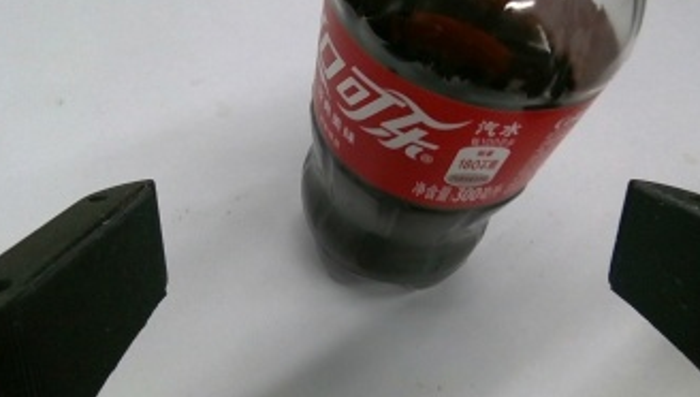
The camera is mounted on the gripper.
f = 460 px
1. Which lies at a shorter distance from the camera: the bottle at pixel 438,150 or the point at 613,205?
the bottle at pixel 438,150
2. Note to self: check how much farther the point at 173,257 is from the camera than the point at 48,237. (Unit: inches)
approx. 3.6 inches
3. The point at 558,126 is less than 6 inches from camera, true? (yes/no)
yes
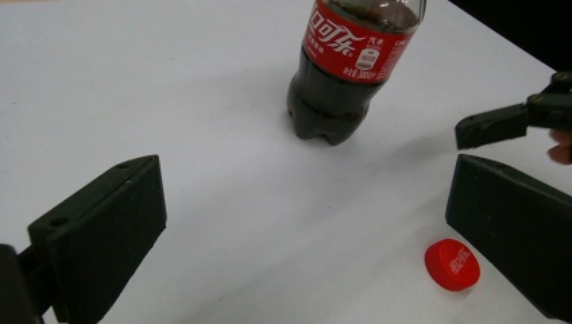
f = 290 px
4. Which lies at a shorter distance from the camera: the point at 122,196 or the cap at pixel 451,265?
the point at 122,196
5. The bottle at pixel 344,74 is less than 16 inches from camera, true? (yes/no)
yes
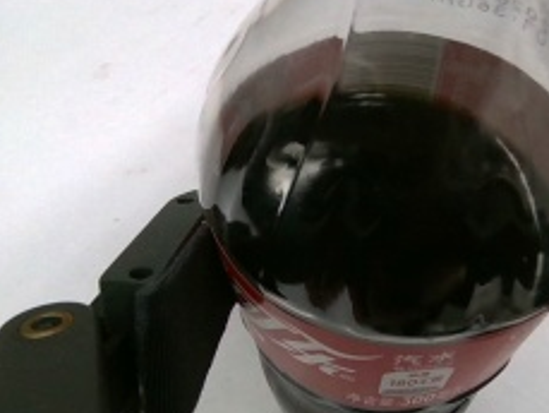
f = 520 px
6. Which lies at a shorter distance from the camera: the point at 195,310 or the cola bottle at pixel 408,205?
the cola bottle at pixel 408,205
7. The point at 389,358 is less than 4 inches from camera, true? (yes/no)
yes
